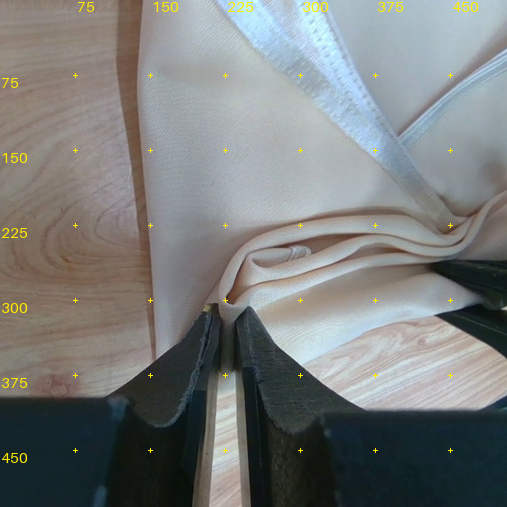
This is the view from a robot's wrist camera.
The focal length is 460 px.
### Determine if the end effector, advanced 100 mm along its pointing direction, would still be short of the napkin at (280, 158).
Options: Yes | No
No

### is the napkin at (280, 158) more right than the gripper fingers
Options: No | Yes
Yes

